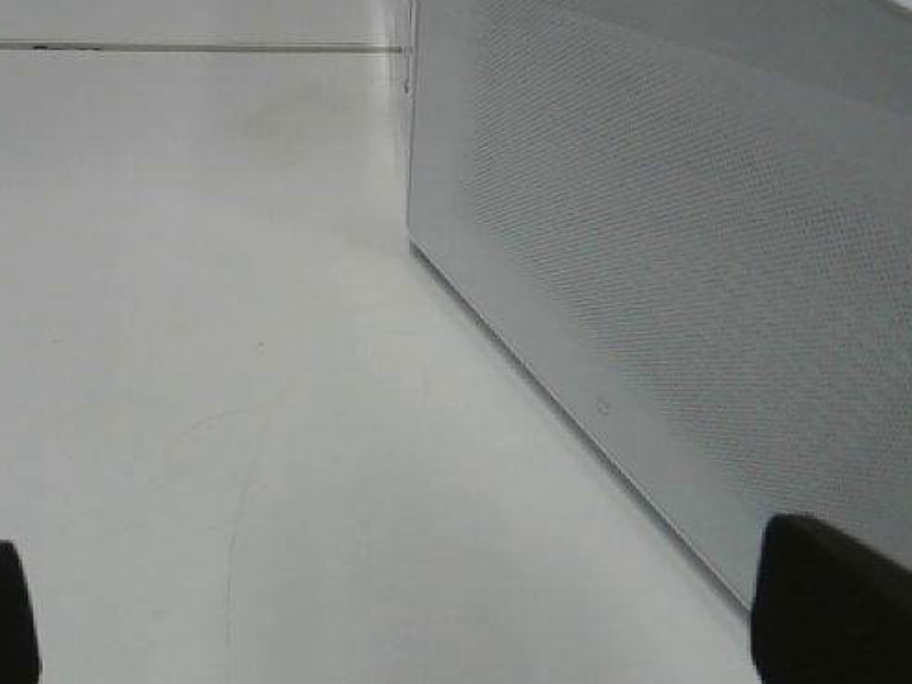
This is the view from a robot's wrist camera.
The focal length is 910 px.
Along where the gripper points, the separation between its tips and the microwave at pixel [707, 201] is 22.2 centimeters.
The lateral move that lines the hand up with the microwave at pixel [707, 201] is 11.2 centimeters to the right.
